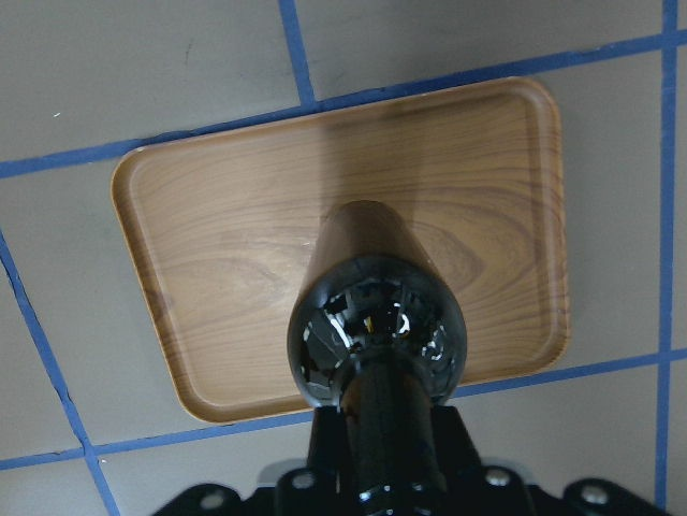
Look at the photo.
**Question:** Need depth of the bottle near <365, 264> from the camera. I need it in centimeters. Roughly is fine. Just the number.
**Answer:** 20

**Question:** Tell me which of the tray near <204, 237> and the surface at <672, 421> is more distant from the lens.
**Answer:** surface at <672, 421>

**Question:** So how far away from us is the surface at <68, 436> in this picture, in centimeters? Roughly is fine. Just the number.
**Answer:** 42

